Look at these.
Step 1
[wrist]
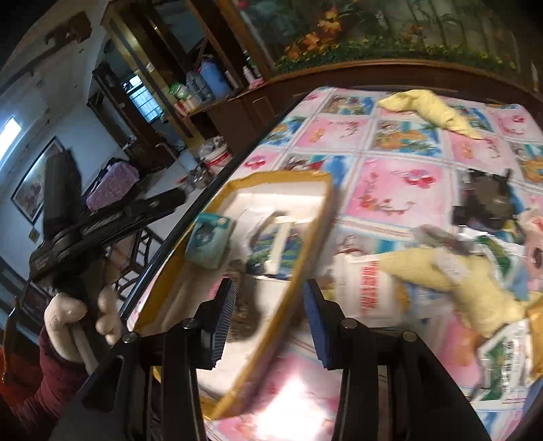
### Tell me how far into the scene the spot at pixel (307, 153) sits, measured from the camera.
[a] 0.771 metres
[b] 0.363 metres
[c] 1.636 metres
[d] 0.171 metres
[b]

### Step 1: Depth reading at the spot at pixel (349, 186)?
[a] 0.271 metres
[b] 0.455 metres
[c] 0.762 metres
[a]

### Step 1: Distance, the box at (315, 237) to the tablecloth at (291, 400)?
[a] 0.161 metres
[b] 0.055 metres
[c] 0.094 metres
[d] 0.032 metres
[a]

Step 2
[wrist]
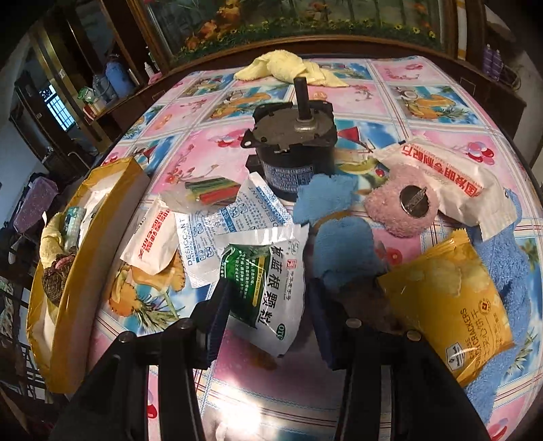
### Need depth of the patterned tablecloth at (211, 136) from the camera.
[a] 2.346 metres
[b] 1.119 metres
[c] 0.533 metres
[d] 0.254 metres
[d]

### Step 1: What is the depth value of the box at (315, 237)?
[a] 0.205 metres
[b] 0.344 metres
[a]

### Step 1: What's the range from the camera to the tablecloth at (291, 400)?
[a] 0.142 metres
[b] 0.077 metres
[a]

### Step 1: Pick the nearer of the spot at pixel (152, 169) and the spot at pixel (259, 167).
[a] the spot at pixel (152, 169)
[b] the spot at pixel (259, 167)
[b]

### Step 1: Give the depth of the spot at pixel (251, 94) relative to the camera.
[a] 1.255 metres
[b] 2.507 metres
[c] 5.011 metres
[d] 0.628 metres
[a]

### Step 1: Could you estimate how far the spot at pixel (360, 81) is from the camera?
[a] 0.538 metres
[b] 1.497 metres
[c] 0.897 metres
[c]

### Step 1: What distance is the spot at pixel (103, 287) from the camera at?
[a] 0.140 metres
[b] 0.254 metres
[a]

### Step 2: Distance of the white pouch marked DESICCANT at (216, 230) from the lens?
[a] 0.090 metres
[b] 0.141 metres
[b]

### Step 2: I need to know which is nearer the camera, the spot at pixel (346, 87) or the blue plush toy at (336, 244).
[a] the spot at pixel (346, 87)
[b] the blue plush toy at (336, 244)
[b]

